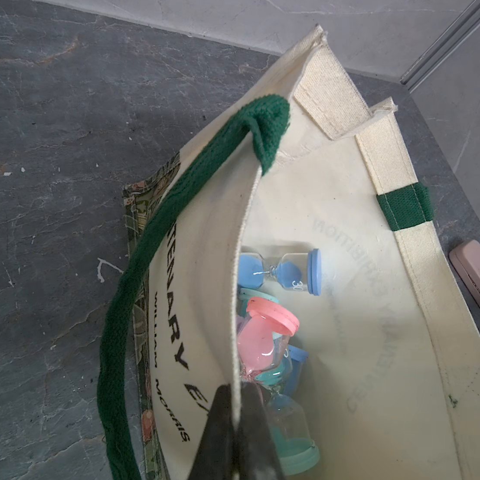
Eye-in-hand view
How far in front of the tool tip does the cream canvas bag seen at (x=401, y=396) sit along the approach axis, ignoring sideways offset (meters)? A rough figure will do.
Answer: 0.09 m
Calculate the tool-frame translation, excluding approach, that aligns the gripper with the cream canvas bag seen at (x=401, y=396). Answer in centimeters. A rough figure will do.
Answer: 13 cm to the right; 12 cm down
